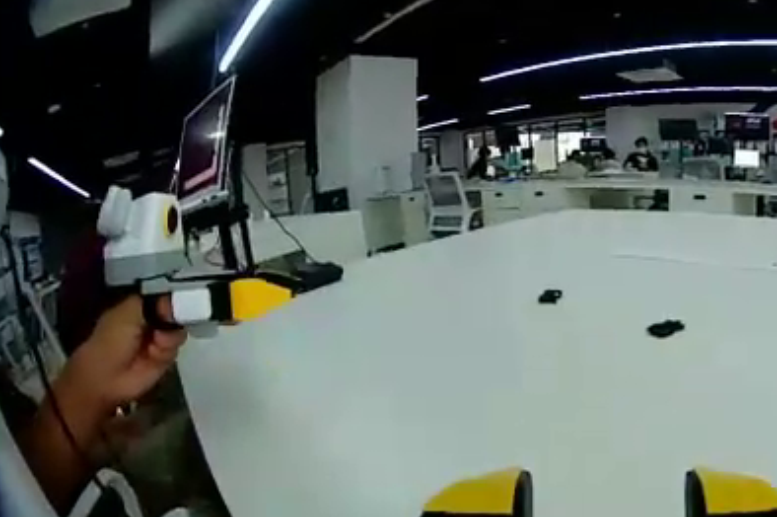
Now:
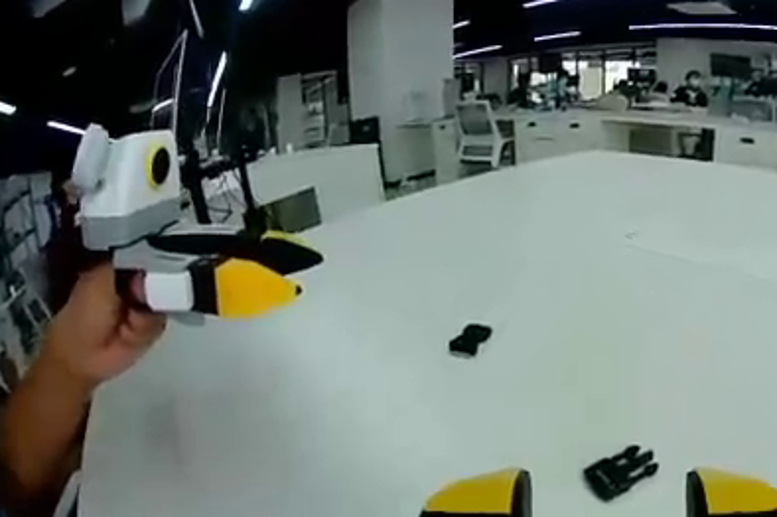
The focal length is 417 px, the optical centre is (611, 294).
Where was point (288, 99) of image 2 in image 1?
[254, 169]
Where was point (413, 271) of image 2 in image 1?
[478, 276]
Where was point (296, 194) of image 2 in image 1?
[282, 256]
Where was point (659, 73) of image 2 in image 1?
[609, 142]
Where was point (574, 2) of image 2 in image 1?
[530, 75]
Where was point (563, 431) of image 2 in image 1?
[627, 322]
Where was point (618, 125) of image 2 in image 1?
[579, 191]
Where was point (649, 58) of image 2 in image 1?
[599, 127]
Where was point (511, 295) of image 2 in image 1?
[562, 280]
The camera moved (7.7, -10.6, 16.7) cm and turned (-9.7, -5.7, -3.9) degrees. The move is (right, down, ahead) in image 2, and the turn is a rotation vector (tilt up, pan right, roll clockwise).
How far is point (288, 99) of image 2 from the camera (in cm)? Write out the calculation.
Match in image 1: (254, 169)
Lens distortion: too large to triangulate
Depth by eye ≈ 412.5 cm
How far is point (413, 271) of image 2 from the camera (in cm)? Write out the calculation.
Match in image 1: (478, 276)
Lens distortion: too large to triangulate
Depth by eye ≈ 38.5 cm
